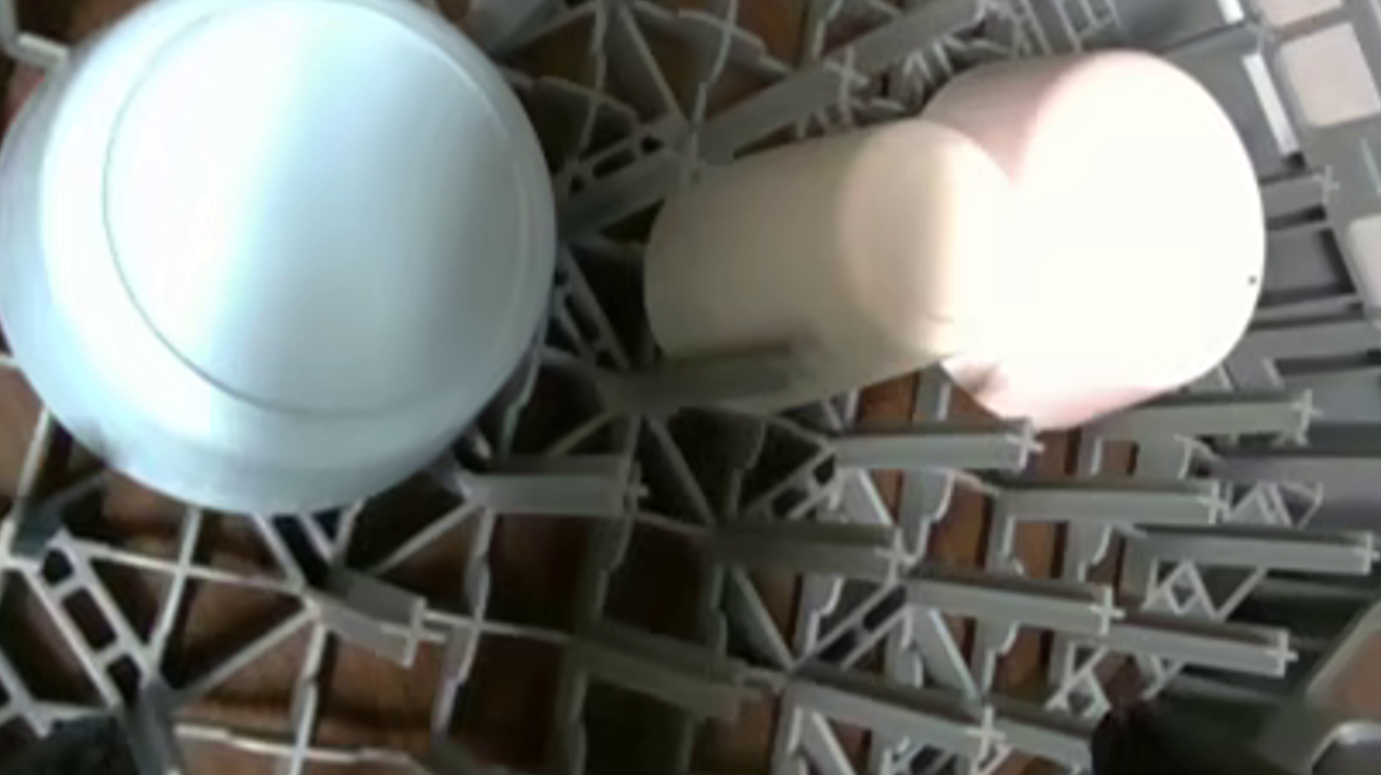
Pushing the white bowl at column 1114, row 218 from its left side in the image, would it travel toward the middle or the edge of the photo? the edge
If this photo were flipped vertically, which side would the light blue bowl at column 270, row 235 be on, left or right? left
